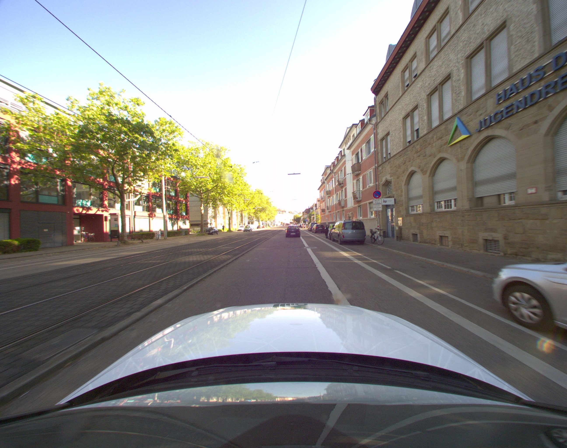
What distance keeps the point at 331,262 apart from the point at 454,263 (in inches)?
166

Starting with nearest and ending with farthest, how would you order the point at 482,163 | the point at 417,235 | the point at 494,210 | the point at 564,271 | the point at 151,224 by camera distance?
the point at 564,271 → the point at 494,210 → the point at 482,163 → the point at 417,235 → the point at 151,224

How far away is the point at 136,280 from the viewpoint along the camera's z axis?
217 inches

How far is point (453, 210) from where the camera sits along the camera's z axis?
1043 centimetres

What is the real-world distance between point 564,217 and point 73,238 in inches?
1237

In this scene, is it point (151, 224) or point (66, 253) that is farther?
point (151, 224)

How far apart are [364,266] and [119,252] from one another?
15.2 metres

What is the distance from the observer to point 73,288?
4.94 m

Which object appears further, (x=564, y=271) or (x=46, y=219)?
(x=46, y=219)

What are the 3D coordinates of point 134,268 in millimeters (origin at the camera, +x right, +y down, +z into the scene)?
(-5126, 1517, 7102)

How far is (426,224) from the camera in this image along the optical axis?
41.5ft

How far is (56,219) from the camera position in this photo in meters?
18.6

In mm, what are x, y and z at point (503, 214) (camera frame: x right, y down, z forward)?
(8135, -316, 7973)

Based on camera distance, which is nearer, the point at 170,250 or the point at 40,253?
the point at 170,250

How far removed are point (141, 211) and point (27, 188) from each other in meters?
12.6

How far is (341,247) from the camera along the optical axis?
13257 millimetres

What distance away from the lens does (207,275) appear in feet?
20.6

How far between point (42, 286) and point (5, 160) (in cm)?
1854

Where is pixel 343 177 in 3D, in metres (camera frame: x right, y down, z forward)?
(8.46, -6.70, 31.76)

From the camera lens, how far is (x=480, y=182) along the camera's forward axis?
9.28 meters

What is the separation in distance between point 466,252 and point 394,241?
588 centimetres

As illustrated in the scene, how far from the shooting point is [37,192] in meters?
19.6

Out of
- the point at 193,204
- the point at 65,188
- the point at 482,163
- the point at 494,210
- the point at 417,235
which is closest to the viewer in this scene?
the point at 494,210
